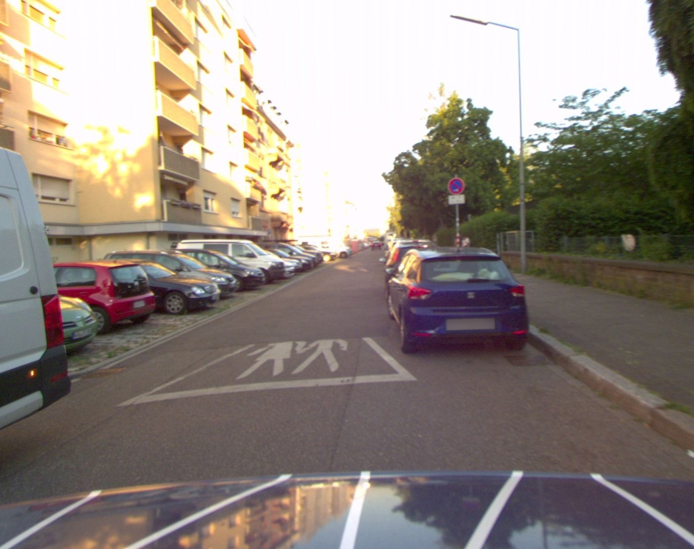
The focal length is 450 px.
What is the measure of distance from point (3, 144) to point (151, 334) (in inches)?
556

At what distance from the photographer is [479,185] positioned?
32862 mm

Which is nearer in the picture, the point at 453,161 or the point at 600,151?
the point at 600,151

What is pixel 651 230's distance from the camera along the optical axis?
542 inches

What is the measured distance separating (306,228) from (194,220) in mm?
30967

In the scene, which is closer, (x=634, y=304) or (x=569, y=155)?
(x=634, y=304)

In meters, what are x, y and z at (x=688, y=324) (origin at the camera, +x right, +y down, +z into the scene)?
(5.25, 0.76, 6.72)

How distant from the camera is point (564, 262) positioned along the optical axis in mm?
12071

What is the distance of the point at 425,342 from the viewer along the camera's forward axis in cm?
566

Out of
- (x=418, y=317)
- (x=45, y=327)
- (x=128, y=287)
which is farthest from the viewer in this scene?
(x=128, y=287)

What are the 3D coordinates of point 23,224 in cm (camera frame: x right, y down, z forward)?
(-263, -42, 377)

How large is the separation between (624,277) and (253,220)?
104 ft

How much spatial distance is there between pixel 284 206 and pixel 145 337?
1630 inches

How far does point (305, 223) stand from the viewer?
201ft

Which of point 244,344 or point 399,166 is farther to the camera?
point 399,166

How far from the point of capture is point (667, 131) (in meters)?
6.82

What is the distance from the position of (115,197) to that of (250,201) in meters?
16.7

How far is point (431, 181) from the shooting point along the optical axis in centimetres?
3354

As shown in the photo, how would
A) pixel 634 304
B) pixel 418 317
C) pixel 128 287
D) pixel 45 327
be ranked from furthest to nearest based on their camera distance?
pixel 128 287 → pixel 634 304 → pixel 418 317 → pixel 45 327

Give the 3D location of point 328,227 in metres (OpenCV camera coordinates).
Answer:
(-2.98, -8.03, 75.65)

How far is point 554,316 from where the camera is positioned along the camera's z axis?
8384 mm

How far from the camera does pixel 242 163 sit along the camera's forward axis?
36.1 metres

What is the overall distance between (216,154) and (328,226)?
45.2 meters
